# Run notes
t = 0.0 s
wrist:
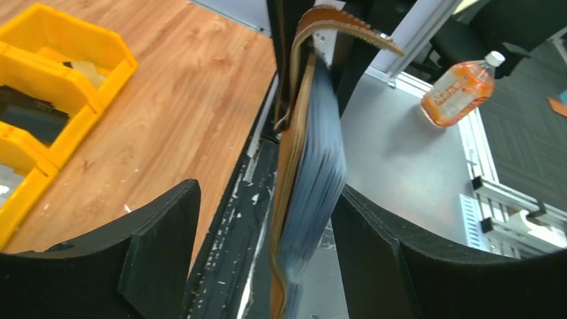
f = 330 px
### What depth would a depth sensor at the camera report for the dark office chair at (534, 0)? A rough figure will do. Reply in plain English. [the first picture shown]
The scene depth at the dark office chair at (534, 0) is 2.07 m.

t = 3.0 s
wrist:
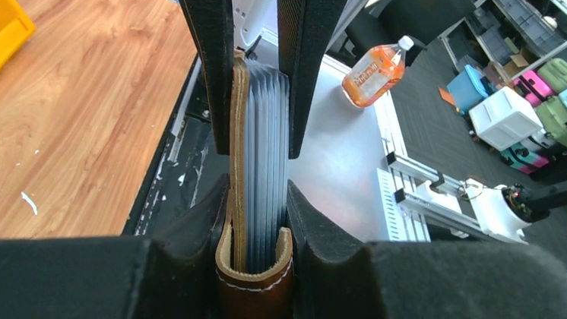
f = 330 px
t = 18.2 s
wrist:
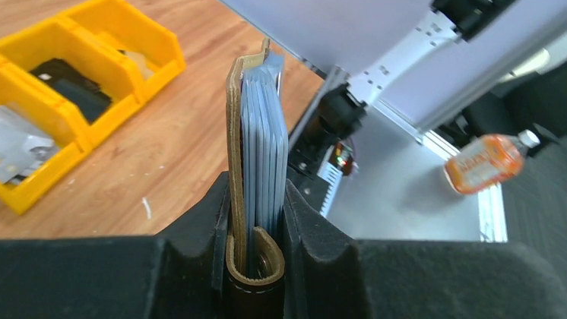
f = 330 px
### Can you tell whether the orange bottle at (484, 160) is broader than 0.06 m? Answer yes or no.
yes

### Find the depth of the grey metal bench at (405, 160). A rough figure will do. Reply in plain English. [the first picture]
The grey metal bench at (405, 160) appears at a camera distance of 0.72 m.

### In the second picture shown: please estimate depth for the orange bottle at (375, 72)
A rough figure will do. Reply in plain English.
The distance between the lens and the orange bottle at (375, 72) is 0.80 m.

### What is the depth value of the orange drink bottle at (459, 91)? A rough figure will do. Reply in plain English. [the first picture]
The range from the camera to the orange drink bottle at (459, 91) is 0.75 m.

